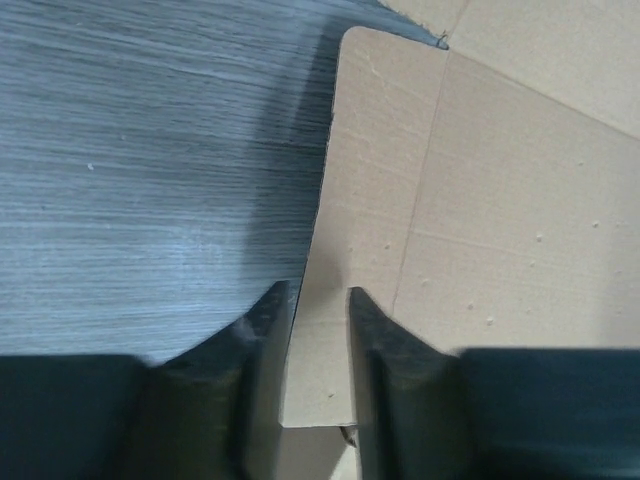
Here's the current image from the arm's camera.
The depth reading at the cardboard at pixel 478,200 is 21.7cm.
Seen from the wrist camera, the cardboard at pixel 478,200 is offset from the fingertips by 8.9cm to the right.
